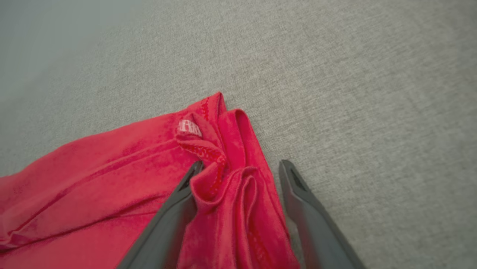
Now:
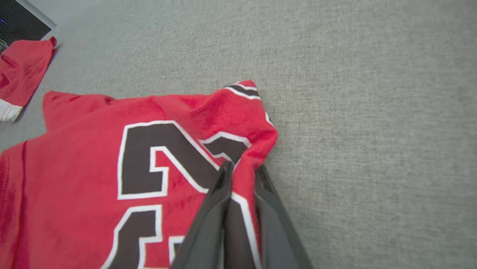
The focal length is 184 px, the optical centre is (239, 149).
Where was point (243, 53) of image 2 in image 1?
[88, 96]
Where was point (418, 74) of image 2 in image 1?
[175, 71]
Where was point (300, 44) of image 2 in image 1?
[119, 78]
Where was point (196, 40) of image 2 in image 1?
[63, 99]
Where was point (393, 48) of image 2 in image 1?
[165, 62]
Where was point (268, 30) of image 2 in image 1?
[103, 76]
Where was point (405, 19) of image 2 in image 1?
[173, 42]
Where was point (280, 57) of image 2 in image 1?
[108, 91]
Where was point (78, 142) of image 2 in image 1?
out of view
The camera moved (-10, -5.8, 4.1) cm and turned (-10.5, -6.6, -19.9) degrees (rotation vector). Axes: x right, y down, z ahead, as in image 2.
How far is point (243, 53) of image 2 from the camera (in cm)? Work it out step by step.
Match in image 1: (88, 96)
Lens distortion: small
With the camera's turn undone = (88, 96) rotated by (10.5, 6.6, 19.9) degrees = (140, 16)
Shift in x = 140 - 243 = -103 px
Pixels from centre = 140 - 239 = -99 px
Depth = (focal length * move right - pixels from centre * move ahead) / shift = (184 * (-10) - (-99) * 4.1) / (-103) = (-1840 - (-405.9)) / (-103) = -1434.1 / (-103) = 13.9 cm
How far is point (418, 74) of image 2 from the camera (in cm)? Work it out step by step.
Match in image 1: (175, 71)
Lens distortion: too large to triangulate
Depth: about 9.3 cm
